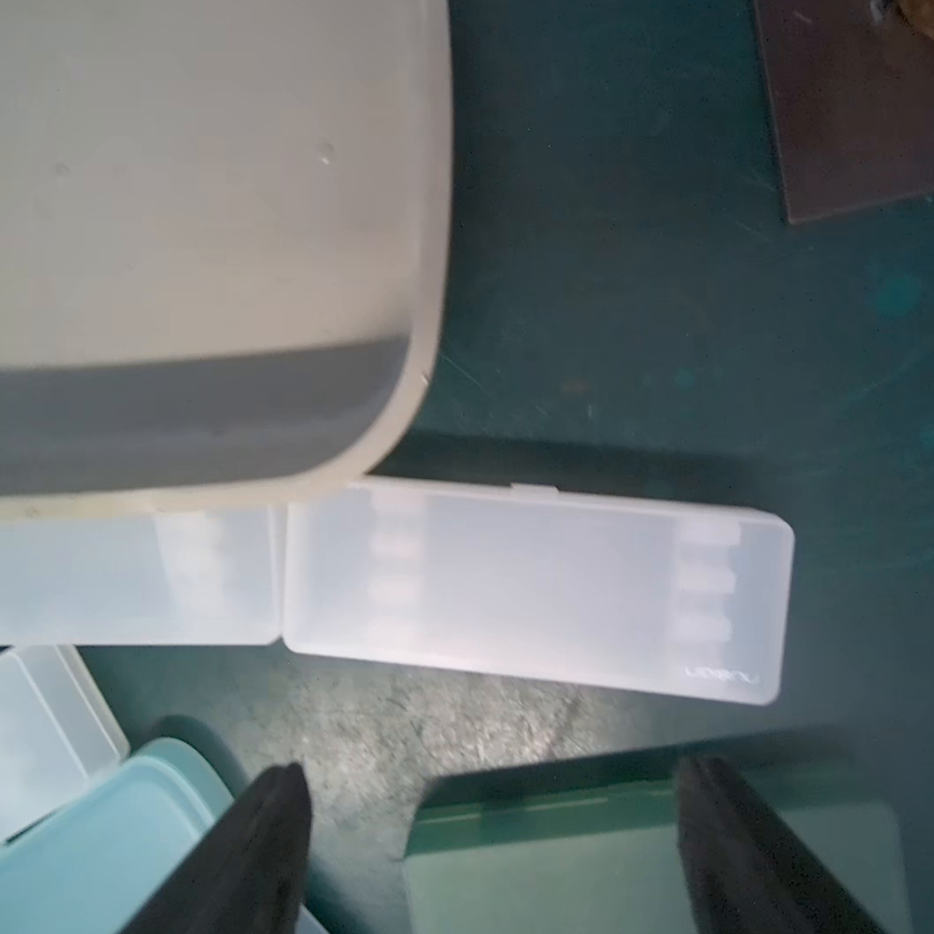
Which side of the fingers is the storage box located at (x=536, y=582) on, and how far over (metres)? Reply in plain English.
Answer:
Compared with the fingertips, the storage box located at (x=536, y=582) sits off to the side by 0.018 metres to the right.
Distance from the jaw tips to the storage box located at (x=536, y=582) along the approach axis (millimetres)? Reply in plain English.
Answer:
In the pointing direction, the distance still to close between the jaws and the storage box located at (x=536, y=582) is 132 millimetres.
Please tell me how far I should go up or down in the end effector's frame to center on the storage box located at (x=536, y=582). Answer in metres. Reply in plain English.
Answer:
For the arm to point straight at the storage box located at (x=536, y=582), its up/down shift in the gripper's frame is 0.051 metres down.
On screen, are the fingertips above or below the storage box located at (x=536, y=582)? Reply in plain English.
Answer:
The fingertips appear below the storage box located at (x=536, y=582) in the image.
